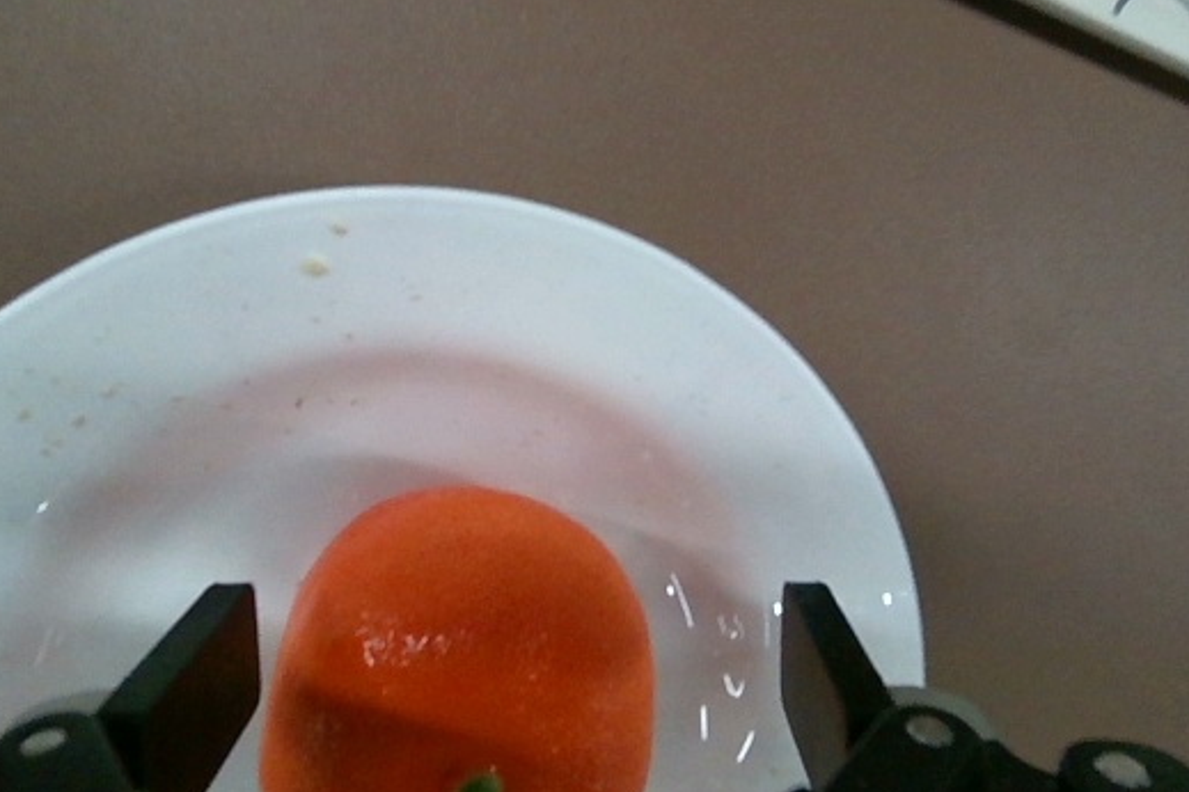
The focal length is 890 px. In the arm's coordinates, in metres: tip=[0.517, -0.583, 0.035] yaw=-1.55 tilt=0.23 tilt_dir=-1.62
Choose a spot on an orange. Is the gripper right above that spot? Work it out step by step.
Orange: pixel (466, 662)
Spot straight below the gripper: (522, 601)
Error right in the image ≈ -0.012 m
Error up in the image ≈ -0.001 m
Image right, in the arm's axes = (cos(yaw), sin(yaw)) = (cos(-1.55), sin(-1.55)) = (0.021, -1.000)
Image up, in the arm's axes = (-sin(yaw), cos(yaw)) = (1.000, 0.021)
Move = error right * image right + error up * image up = -0.012 * (0.021, -1.000) + (-0.001) * (1.000, 0.021) = (-0.001, 0.012) m
Goal = tip + move = (0.517, -0.583) + (-0.001, 0.012) = (0.516, -0.571) m
Distance to move = sqrt((-0.001)^2 + 0.012^2) = 0.012 m
Lined up (within 0.02 m)? 0.012 < 0.02, so yes
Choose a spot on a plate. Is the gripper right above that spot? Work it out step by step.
Plate: pixel (166, 426)
Spot straight below the gripper: (522, 601)
Error right in the image ≈ -0.063 m
Error up in the image ≈ 0.033 m
Image right, in the arm's axes = (cos(yaw), sin(yaw)) = (cos(-1.55), sin(-1.55)) = (0.021, -1.000)
Image up, in the arm's axes = (-sin(yaw), cos(yaw)) = (1.000, 0.021)
Move = error right * image right + error up * image up = -0.063 * (0.021, -1.000) + 0.033 * (1.000, 0.021) = (0.032, 0.064) m
Goal = tip + move = (0.517, -0.583) + (0.032, 0.064) = (0.549, -0.519) m
Distance to move = sqrt(0.032^2 + 0.064^2) = 0.072 m
Lined up (within 0.02 m)? 0.072 >= 0.02, so no
